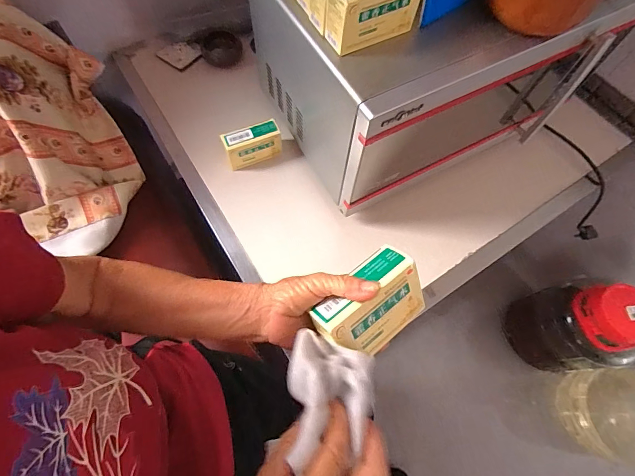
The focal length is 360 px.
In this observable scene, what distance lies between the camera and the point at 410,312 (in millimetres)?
362

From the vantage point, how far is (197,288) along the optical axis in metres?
0.351

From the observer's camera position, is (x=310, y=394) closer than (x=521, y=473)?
Yes

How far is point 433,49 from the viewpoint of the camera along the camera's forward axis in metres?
0.454

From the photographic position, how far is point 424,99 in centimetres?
42.6

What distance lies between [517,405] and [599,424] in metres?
0.191

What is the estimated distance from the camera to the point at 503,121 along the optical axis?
71.3 cm

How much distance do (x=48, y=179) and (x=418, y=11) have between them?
0.610m

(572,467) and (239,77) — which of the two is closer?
(239,77)

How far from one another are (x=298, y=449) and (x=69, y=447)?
149 mm

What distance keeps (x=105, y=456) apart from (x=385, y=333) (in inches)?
9.35

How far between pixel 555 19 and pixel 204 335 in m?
0.538

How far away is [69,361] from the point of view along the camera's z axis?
262mm

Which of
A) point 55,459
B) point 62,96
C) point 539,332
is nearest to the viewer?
point 55,459

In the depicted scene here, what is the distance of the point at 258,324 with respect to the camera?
33.4 centimetres

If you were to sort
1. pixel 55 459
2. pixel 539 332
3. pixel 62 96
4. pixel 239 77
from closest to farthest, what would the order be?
1. pixel 55 459
2. pixel 62 96
3. pixel 239 77
4. pixel 539 332

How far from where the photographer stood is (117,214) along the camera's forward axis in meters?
0.631

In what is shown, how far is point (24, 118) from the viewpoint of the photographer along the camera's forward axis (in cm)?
52.8

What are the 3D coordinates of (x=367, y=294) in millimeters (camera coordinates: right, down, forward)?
(41, 46, 307)

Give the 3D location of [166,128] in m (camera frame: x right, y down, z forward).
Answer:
(-0.321, -0.234, 0.742)

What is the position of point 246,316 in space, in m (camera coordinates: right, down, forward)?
(-0.066, 0.071, 0.335)

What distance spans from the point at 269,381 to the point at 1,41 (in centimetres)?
65.7

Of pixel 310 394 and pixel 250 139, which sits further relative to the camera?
pixel 250 139
